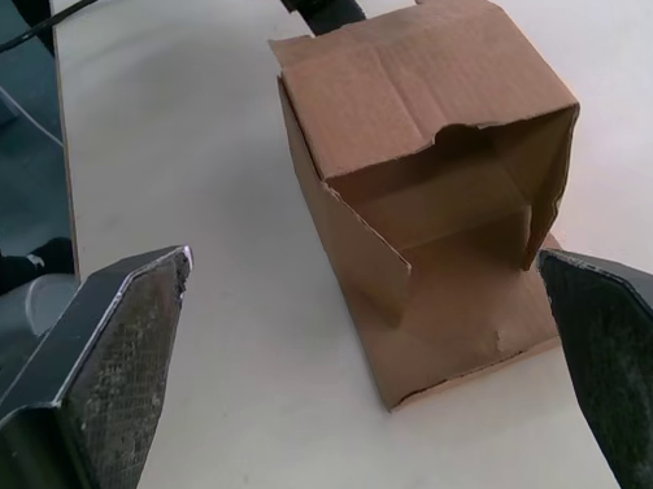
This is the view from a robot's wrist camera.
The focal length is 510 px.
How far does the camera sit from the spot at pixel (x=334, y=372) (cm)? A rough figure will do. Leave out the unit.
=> 22
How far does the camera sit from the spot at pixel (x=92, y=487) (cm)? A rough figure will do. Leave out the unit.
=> 6
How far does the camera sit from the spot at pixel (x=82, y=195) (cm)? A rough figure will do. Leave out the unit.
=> 29
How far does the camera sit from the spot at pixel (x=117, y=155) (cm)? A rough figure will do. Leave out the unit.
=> 30
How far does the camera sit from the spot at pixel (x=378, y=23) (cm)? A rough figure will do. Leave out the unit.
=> 23
